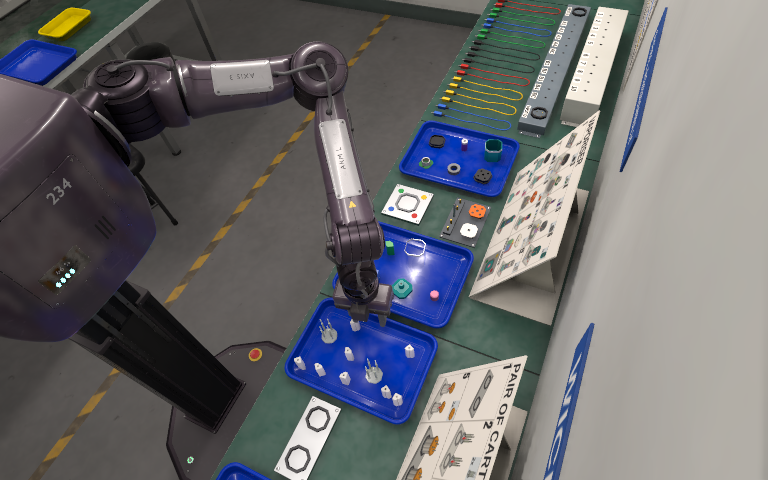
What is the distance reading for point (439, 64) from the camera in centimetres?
296.0

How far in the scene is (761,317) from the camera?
16.2cm

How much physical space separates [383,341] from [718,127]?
34.82 inches

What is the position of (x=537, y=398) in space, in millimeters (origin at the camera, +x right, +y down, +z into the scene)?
(295, 305, 926)

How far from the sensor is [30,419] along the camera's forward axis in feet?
6.24

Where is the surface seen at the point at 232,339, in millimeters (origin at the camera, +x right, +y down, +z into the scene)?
(-636, 418, 2020)

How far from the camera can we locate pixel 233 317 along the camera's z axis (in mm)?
2079

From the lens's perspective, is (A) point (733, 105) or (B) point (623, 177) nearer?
(A) point (733, 105)

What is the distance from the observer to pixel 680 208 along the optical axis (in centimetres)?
31.3

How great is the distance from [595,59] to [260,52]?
2384 millimetres

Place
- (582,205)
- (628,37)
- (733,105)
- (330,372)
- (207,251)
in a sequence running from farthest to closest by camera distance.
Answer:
(207,251), (628,37), (582,205), (330,372), (733,105)

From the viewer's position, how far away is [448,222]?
1.26 meters

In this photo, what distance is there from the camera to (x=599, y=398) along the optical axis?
37.3cm

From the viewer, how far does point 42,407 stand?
192.5cm

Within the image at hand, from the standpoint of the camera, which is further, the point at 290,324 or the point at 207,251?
the point at 207,251

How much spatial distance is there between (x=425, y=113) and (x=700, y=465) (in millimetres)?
1438

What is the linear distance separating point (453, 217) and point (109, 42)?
1.84 m

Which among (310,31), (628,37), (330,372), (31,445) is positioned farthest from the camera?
(310,31)

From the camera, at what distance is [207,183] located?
2.56 metres

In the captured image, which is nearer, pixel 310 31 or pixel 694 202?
pixel 694 202

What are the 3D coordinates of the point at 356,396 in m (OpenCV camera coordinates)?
(-0.059, 0.334, 1.028)

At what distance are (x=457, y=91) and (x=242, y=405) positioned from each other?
49.28 inches

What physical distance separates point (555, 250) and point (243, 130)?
2292 mm
